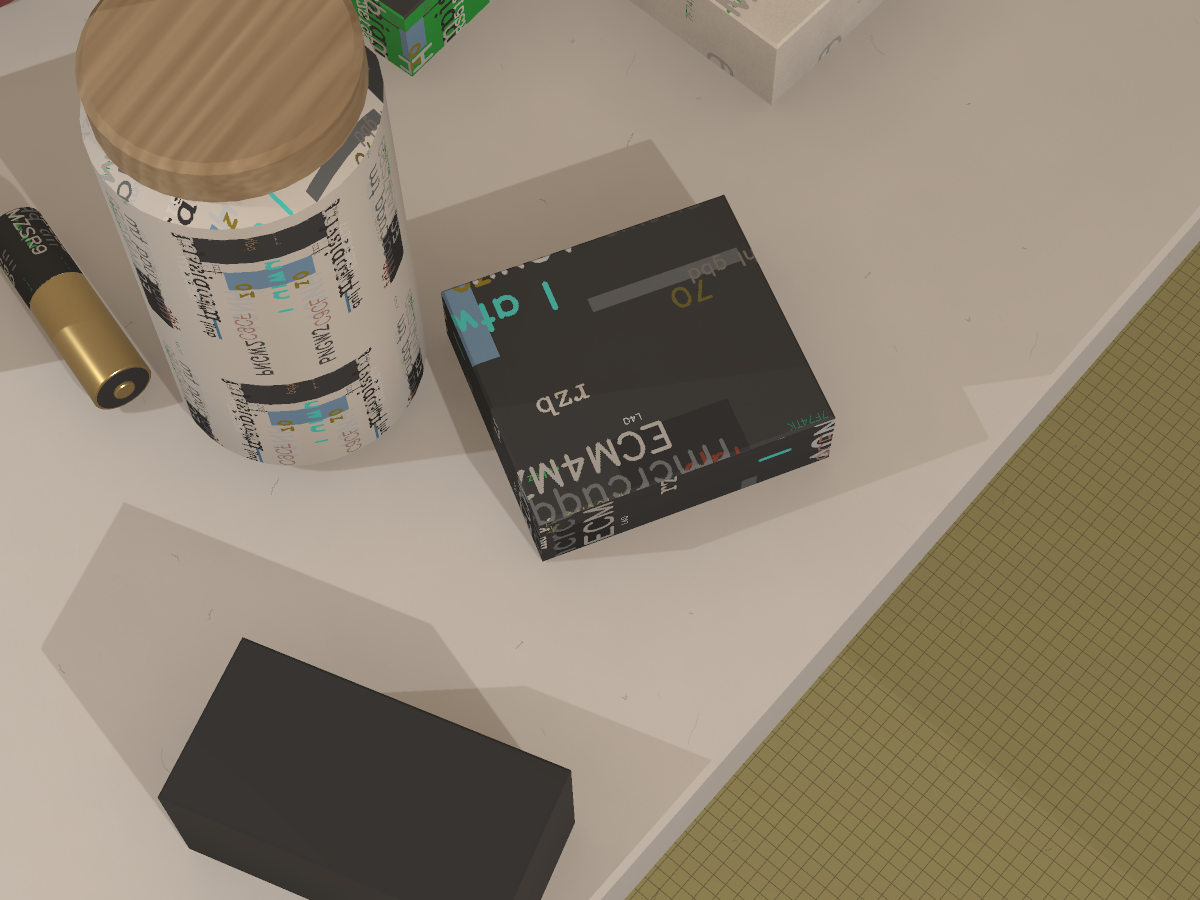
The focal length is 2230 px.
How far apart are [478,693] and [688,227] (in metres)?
0.14

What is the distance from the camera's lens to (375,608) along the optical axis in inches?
23.98

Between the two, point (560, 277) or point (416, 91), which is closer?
point (560, 277)

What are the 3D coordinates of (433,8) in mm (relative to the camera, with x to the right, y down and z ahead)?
(-50, -133, 672)

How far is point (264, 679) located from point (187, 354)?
0.09 m

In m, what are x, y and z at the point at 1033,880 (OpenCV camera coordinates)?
(0.245, 0.244, 1.262)

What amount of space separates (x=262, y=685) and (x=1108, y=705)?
852 millimetres

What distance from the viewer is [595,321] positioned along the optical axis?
2.032ft

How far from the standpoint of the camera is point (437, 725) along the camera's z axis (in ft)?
1.79

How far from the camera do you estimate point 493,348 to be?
24.24 inches

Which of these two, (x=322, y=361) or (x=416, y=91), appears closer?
(x=322, y=361)

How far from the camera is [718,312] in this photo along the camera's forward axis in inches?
24.41

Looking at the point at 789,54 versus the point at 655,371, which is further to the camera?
the point at 789,54

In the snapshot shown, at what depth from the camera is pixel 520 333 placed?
2.027 ft

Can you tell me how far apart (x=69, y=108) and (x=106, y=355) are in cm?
10.1

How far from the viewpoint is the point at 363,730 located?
546 mm

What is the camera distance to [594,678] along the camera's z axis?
59.9cm
